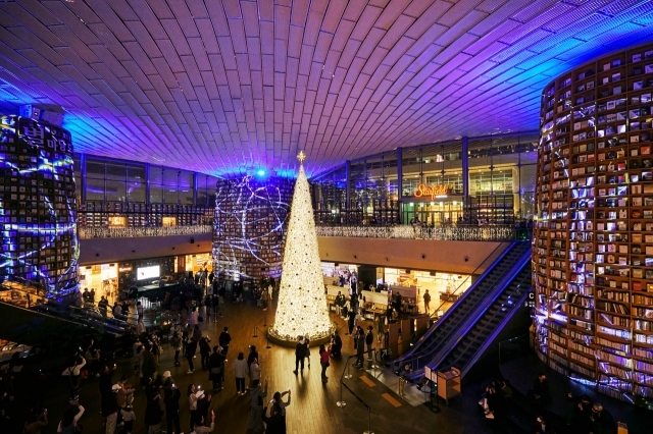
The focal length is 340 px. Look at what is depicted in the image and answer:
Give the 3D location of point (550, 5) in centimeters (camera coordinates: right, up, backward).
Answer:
(372, 352, -567)

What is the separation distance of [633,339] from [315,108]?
9.45 m

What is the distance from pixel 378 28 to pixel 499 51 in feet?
9.24

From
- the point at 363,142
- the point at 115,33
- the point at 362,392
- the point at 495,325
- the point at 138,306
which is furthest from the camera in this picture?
the point at 363,142

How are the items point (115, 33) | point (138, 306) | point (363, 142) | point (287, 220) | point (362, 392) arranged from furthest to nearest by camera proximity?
point (287, 220), point (363, 142), point (138, 306), point (362, 392), point (115, 33)

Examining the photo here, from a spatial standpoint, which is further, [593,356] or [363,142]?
[363,142]

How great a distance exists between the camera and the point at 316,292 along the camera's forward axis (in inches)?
422

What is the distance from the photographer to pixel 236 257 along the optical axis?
21125 millimetres

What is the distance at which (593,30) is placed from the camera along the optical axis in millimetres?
6512

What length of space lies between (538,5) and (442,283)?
13057 millimetres

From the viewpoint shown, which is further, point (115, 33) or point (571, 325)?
point (571, 325)

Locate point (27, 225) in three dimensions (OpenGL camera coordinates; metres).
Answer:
(-9.58, -0.28, -10.92)

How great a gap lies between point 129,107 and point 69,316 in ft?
20.5

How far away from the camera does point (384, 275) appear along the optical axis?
18.2 m

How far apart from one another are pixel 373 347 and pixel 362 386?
282 cm

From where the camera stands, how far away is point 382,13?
5984 mm

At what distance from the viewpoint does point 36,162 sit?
11156 millimetres

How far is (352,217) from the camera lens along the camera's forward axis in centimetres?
2139

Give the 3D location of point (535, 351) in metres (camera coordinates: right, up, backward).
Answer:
(5.57, -3.61, -9.12)

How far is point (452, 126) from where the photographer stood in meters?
13.5

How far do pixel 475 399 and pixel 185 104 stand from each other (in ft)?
35.3

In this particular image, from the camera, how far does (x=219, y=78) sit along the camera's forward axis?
27.8 feet

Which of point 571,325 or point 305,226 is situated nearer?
point 571,325
